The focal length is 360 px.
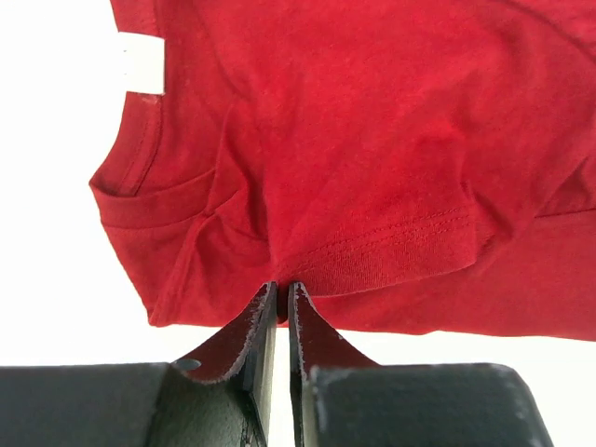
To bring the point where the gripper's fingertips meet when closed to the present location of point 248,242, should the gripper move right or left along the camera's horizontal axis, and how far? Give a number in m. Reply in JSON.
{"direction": "left", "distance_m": 0.023}

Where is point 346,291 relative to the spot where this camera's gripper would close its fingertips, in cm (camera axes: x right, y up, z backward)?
(2.7, -0.4, -1.4)

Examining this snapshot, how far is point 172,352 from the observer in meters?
0.232

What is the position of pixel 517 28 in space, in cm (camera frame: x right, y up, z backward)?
(9.9, 9.2, -16.6)

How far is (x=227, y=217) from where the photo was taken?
19.5 cm

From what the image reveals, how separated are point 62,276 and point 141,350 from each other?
67 millimetres

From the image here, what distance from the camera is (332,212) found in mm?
167

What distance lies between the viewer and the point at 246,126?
192 mm

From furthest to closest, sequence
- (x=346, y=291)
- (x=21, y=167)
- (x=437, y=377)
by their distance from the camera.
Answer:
1. (x=21, y=167)
2. (x=346, y=291)
3. (x=437, y=377)

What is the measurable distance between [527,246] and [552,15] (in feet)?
0.368

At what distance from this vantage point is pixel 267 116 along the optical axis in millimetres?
183

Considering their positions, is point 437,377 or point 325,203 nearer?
point 437,377

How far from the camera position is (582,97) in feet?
0.558

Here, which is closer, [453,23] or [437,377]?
[437,377]

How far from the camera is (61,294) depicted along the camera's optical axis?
226 millimetres

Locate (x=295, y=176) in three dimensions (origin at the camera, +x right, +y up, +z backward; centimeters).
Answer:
(-0.4, 2.5, -18.2)

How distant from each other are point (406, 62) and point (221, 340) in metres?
0.150

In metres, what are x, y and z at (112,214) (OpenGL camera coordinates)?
(-0.110, 0.007, -0.208)

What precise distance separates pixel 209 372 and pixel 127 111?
0.176 meters

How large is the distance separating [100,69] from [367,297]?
190 millimetres

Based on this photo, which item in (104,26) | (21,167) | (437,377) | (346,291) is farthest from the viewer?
(21,167)

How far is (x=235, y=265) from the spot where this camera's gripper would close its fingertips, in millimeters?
65

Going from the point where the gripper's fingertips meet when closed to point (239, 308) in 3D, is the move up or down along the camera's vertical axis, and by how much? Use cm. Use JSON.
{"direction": "down", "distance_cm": 2.4}

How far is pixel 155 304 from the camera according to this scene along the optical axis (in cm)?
21.5

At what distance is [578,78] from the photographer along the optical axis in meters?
0.169

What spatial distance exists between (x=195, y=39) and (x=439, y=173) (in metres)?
0.140

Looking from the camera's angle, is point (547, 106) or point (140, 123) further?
point (140, 123)
